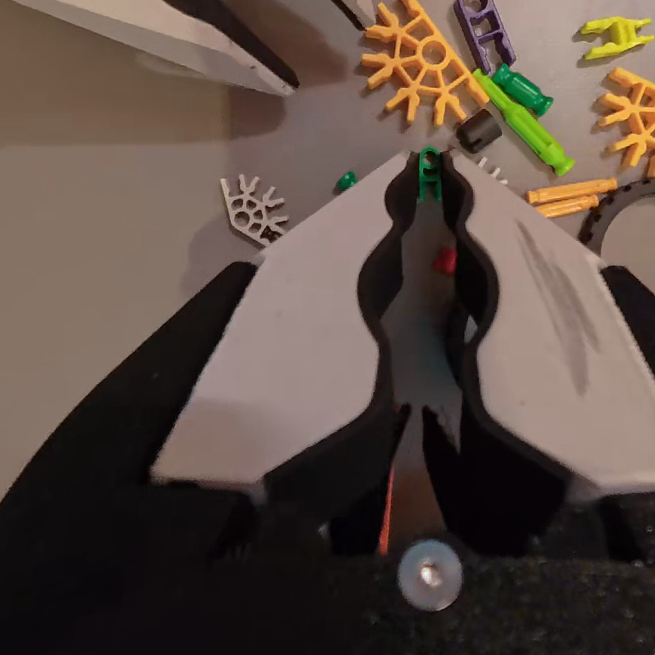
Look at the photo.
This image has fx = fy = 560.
<question>How far back from the lens is the spot at pixel 158,583?
[a] 3.6 cm
[b] 6.4 cm
[c] 11.3 cm</question>
<answer>[b] 6.4 cm</answer>
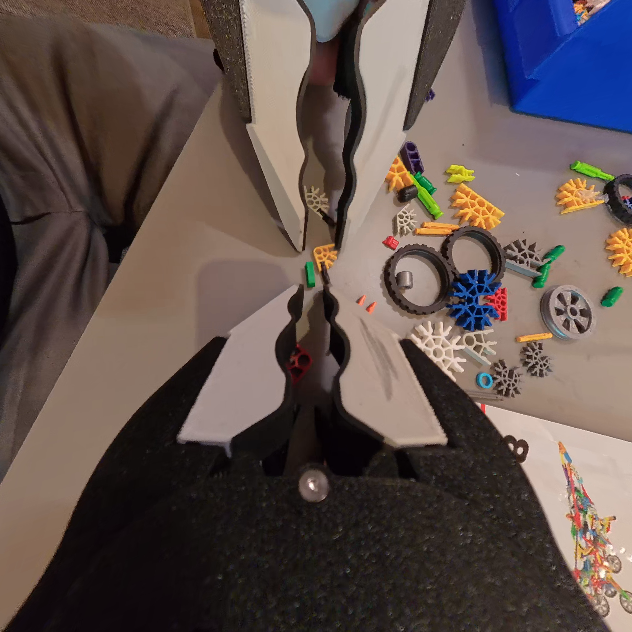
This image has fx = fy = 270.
<question>How far back from the lens is the spot at pixel 551,194?
[a] 11.8 cm
[b] 61.9 cm
[c] 35.6 cm
[d] 20.5 cm</question>
<answer>[d] 20.5 cm</answer>
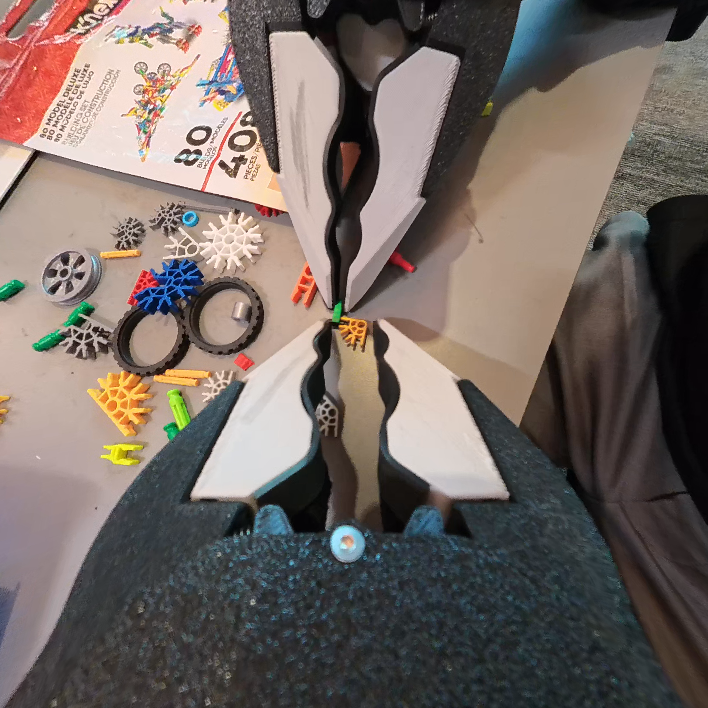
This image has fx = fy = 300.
<question>How far back from the lens is the spot at pixel 220,509?
[a] 10.8 cm
[b] 6.1 cm</question>
<answer>[b] 6.1 cm</answer>
